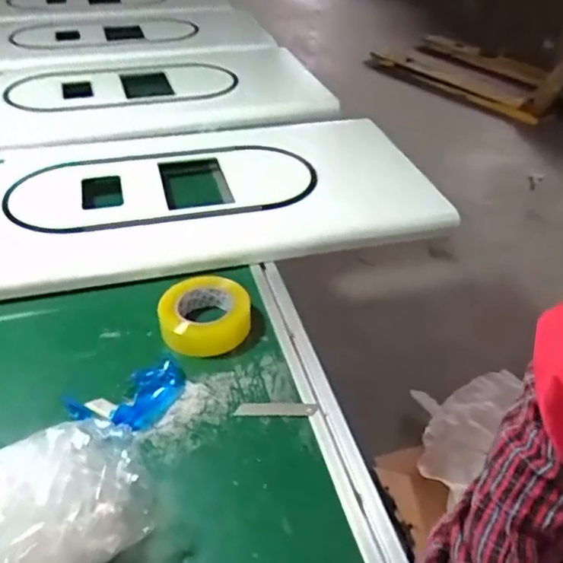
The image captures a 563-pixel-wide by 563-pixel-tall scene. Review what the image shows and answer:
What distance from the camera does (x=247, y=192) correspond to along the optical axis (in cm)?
119.2

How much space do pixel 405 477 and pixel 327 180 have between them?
763 millimetres

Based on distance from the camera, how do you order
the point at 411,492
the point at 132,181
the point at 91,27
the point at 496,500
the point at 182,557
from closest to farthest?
the point at 496,500, the point at 182,557, the point at 132,181, the point at 411,492, the point at 91,27

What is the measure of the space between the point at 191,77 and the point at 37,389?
1.02 meters

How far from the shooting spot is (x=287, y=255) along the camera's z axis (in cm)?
100.2

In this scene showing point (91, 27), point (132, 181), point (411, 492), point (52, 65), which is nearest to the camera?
point (132, 181)

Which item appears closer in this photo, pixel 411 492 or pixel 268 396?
pixel 268 396

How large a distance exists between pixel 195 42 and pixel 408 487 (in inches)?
60.14

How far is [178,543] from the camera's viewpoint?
1.957ft

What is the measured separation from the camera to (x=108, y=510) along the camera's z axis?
551 mm

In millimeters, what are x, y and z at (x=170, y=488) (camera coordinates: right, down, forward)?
(-123, 230, 639)

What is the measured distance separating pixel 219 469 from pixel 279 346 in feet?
0.68

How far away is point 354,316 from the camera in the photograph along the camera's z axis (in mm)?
2199

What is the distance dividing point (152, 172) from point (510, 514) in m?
0.94

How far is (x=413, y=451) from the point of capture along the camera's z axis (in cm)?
157.7

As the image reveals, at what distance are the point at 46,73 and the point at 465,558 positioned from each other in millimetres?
1515

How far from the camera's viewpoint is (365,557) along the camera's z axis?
0.58 m

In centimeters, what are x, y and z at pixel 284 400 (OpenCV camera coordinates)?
(0.3, 15.3, 74.3)

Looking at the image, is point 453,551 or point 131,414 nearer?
point 453,551

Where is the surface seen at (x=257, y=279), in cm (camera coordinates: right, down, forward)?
(-4.0, -0.3, 96.9)

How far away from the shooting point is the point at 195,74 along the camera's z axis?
4.941ft

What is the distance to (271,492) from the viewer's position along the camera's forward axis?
0.64m
